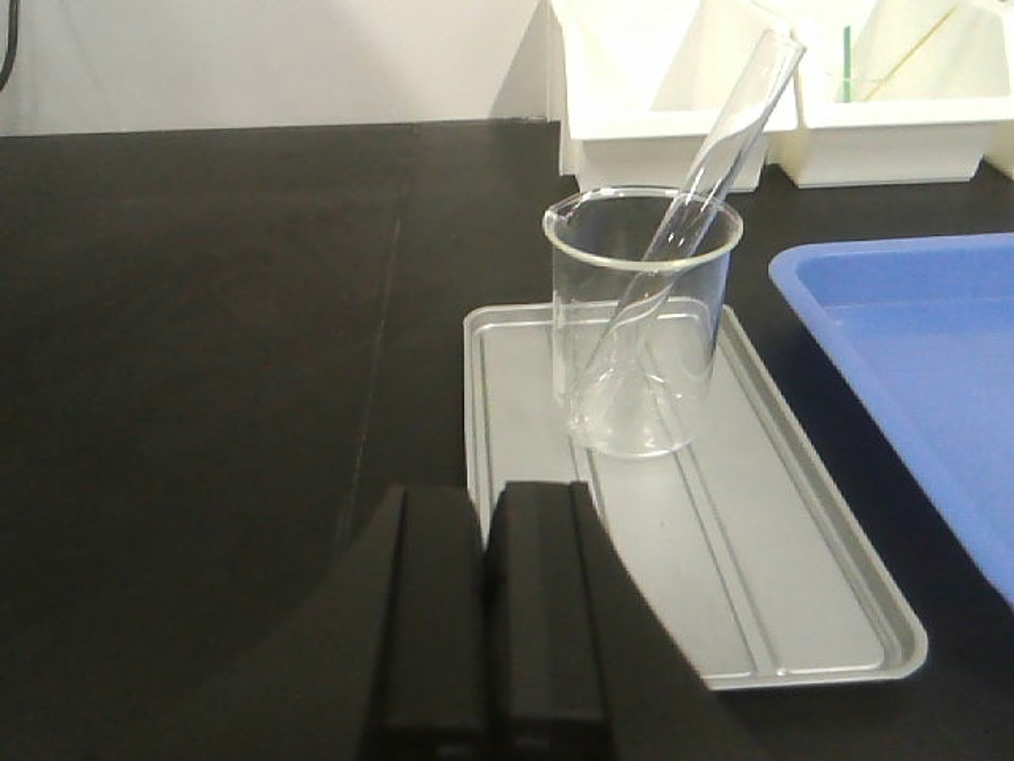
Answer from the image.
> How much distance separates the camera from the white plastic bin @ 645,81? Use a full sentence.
Seen from the camera, the white plastic bin @ 645,81 lies at a depth of 28.4 inches.
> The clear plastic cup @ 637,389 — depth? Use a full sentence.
From the viewpoint of this photo, the clear plastic cup @ 637,389 is 12.6 inches away.
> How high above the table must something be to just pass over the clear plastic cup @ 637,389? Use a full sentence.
The top of the clear plastic cup @ 637,389 is 3.8 inches above the table.
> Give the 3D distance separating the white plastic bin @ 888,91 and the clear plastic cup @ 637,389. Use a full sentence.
The clear plastic cup @ 637,389 lies at a distance from the white plastic bin @ 888,91 of about 19.3 inches.
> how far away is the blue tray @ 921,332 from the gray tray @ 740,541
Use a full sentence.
The vector from the gray tray @ 740,541 to the blue tray @ 921,332 has a length of 7.5 inches.
